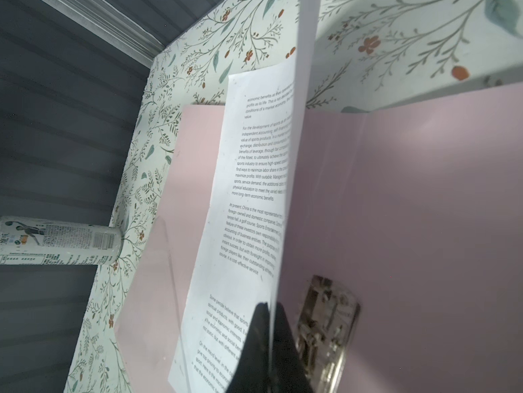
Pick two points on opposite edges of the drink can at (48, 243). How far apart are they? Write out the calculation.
Real size ~ 5.6 cm
Edges: (48, 220), (48, 264)
Size in pixels = 264 - 220 = 44 px
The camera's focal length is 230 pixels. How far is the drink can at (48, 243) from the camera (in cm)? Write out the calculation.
Distance from the camera = focal length * real size / size in pixels = 230 * 5.6 / 44 = 29.3 cm
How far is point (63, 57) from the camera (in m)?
0.419
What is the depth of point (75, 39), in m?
0.432
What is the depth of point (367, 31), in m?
0.169
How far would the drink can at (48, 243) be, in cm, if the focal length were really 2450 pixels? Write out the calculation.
Distance from the camera = focal length * real size / size in pixels = 2450 * 5.6 / 44 = 311.8 cm
